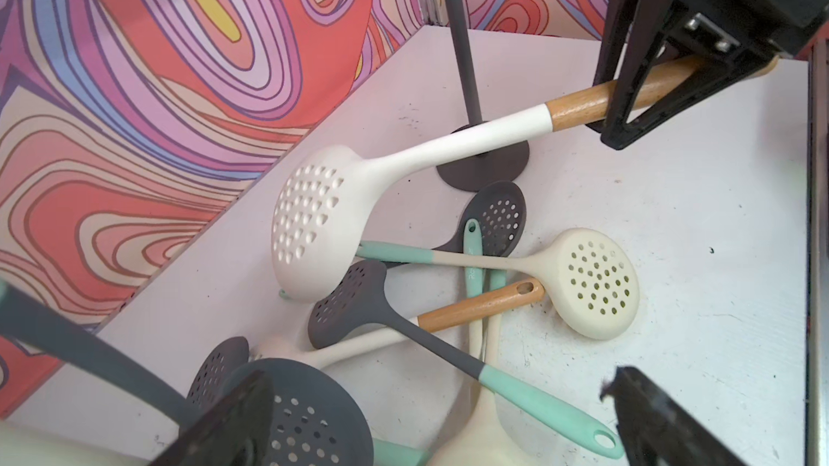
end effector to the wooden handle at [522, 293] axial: 21.2 cm.
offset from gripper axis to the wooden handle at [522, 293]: Right 7.8 cm, down 16.2 cm.
